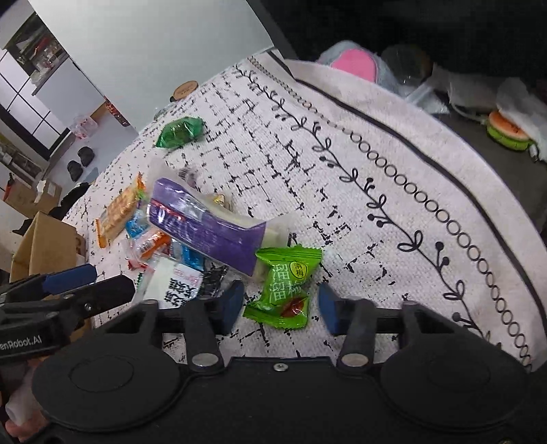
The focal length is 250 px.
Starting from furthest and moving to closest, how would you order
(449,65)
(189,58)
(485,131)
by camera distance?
(189,58)
(485,131)
(449,65)

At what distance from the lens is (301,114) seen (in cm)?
23.8

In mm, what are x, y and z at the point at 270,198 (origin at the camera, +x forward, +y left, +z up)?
(223, 9, 23)

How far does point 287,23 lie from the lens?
0.745ft

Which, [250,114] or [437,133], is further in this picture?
[250,114]

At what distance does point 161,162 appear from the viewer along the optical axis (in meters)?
0.30

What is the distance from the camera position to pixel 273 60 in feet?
1.06

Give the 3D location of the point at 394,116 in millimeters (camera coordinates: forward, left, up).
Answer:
(196, -101, 96)

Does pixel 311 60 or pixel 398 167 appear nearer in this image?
pixel 398 167

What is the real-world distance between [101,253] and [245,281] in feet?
0.80

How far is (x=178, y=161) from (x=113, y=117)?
6.611ft

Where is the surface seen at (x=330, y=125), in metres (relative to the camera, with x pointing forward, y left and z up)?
(0.225, -0.047, 0.094)

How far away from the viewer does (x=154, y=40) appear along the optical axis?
87.1 cm

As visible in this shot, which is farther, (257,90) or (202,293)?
(257,90)

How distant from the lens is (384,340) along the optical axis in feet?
0.44

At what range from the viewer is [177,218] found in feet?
0.61

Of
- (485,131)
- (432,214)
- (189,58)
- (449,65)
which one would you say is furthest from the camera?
(189,58)

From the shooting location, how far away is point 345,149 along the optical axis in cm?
21.1

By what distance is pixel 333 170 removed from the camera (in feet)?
0.68

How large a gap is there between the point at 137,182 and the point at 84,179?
1.63 metres

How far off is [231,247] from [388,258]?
0.11 metres

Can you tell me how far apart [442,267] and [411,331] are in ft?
0.34

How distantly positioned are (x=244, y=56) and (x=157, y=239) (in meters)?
1.33
